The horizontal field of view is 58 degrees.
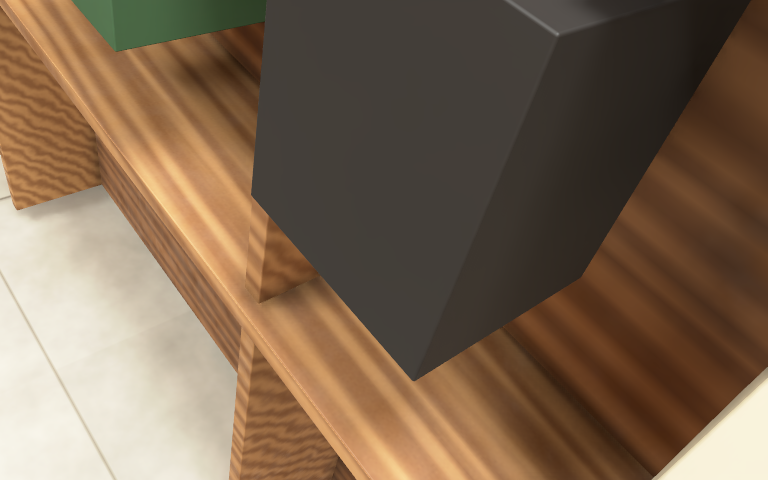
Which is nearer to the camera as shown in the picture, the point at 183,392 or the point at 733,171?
the point at 733,171

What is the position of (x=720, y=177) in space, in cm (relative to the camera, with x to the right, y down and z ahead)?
(26.7, -5.0, 54.8)

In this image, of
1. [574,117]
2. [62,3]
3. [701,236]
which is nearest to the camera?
[574,117]

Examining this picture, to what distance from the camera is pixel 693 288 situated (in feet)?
1.975

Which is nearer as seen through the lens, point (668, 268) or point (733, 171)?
point (733, 171)

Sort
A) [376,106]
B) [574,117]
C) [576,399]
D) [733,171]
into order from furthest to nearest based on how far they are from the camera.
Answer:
[576,399] → [733,171] → [376,106] → [574,117]

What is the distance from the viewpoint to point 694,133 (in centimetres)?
55.2

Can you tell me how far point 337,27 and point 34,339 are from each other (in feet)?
4.977

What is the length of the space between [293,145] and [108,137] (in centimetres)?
51.2

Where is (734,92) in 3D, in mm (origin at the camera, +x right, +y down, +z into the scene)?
(263, -110, 516)

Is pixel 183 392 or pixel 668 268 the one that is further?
pixel 183 392

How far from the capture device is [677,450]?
2.231 feet

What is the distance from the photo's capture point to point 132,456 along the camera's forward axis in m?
1.500

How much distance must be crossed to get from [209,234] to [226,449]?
0.880m

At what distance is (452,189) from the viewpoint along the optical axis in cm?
38.7

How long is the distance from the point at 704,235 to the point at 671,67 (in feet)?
0.716

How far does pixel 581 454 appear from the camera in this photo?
0.719 meters

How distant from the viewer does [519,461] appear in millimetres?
700

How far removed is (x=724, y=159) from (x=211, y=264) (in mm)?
540

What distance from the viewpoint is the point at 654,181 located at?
595 mm

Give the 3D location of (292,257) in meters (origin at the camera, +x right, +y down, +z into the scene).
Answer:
(-0.100, 0.019, 0.752)

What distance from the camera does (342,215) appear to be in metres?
0.488

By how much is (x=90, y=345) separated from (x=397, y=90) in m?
1.499
